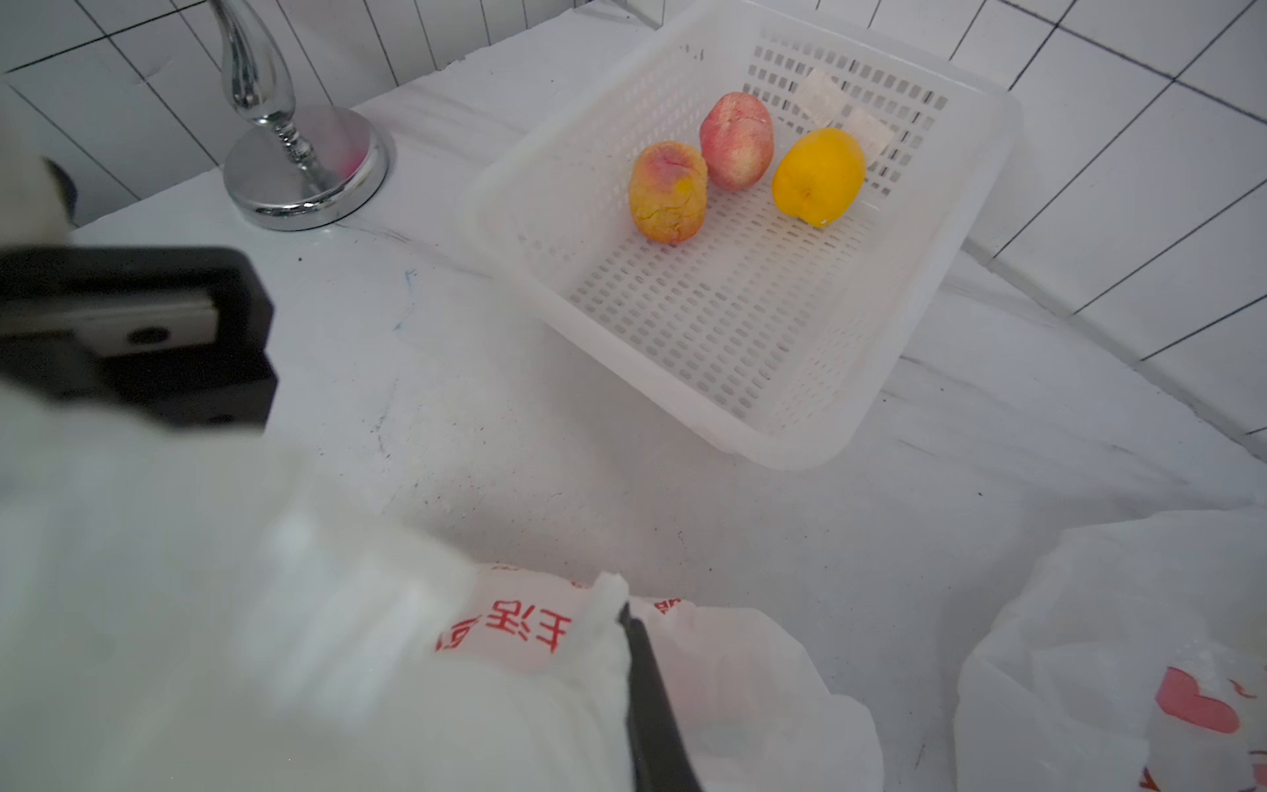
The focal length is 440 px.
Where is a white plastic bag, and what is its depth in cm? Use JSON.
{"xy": [1115, 674], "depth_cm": 21.9}
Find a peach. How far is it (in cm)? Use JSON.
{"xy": [736, 130], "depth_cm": 38.2}
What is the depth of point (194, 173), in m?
0.486
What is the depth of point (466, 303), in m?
0.385
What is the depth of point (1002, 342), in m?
0.375
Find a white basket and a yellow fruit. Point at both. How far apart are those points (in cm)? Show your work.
White basket: at (759, 323), depth ≈ 37.2 cm
Yellow fruit: at (820, 177), depth ≈ 37.0 cm
Difference across the image ≈ 12.4 cm
Depth difference = 37.2 - 37.0 = 0.2 cm
Total distance = sqrt(difference across the image^2 + depth difference^2) = sqrt(12.4^2 + 0.2^2) = 12.4 cm
